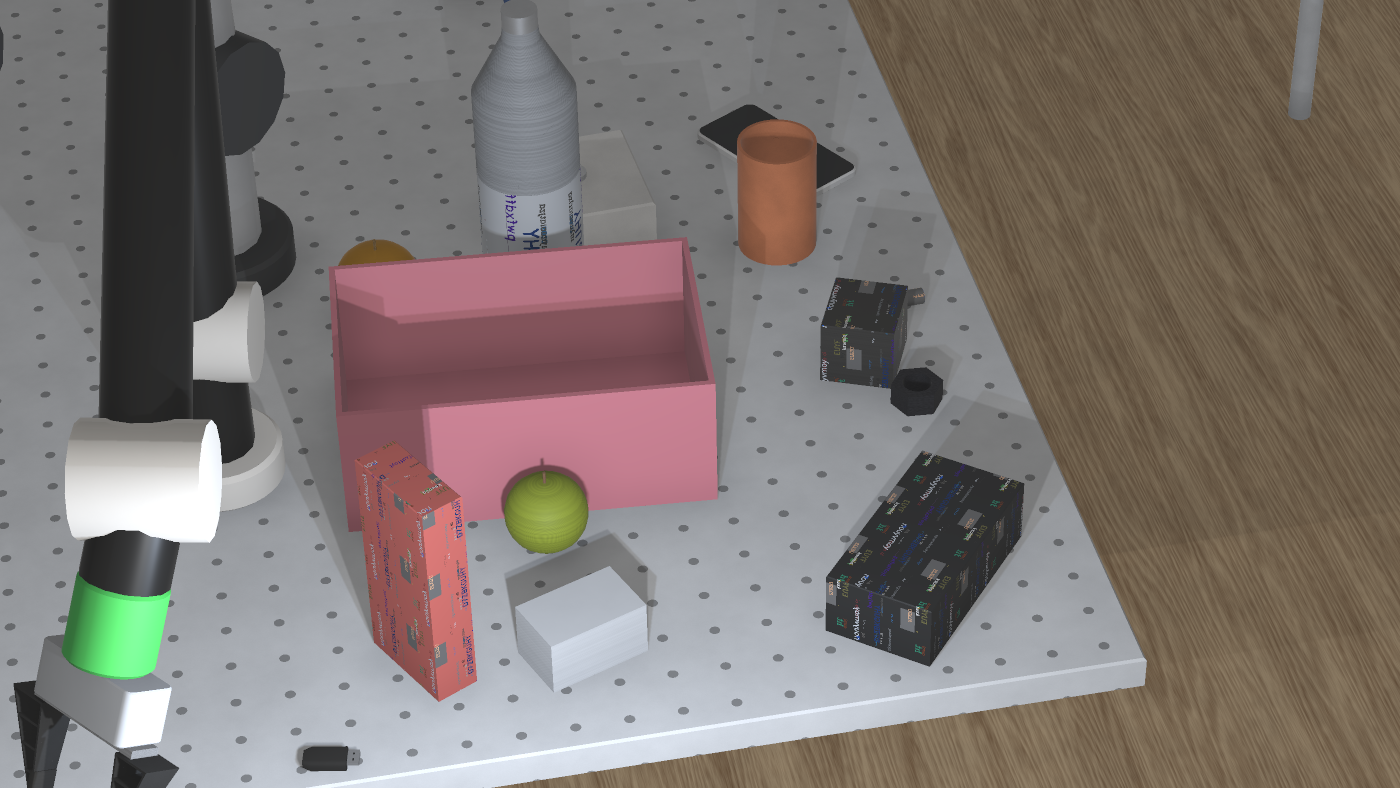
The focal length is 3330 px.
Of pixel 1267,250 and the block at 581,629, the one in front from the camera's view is the block at 581,629.
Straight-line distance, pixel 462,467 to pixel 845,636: 0.3 m.
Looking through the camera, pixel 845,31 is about 3.3 m away.
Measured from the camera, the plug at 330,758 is 2.5 m away.
